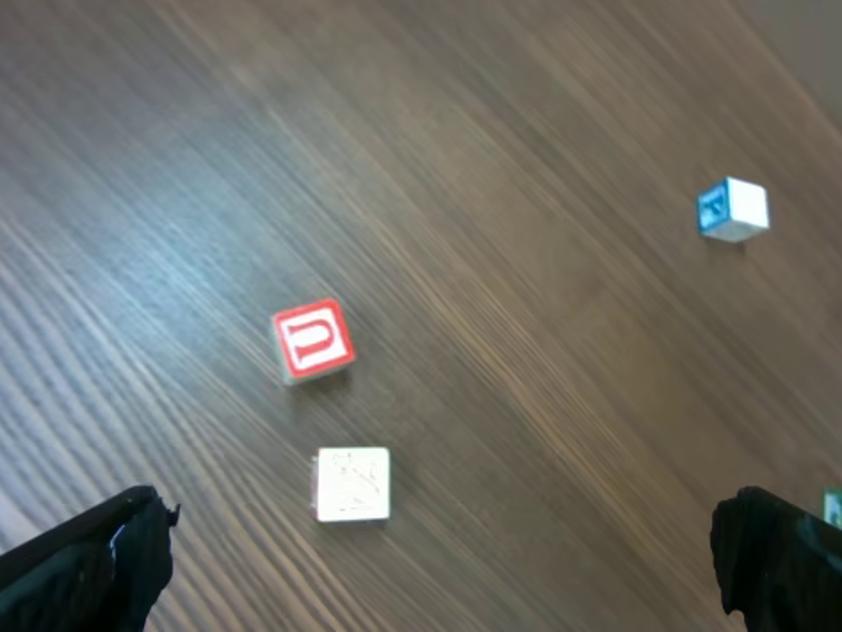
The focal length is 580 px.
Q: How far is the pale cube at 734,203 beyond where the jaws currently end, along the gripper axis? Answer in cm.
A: About 29.0cm.
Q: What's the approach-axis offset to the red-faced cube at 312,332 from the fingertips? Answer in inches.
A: About 6.2in.
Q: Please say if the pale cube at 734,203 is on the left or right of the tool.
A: Right.
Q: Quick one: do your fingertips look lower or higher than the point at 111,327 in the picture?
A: Lower.
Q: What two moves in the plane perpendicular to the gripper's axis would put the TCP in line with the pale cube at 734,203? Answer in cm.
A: 17.9cm to the right and 2.7cm down.
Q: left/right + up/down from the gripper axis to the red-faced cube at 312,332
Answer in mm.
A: 63mm to the left and 49mm down.
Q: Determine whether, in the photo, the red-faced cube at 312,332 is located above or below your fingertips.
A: Above.
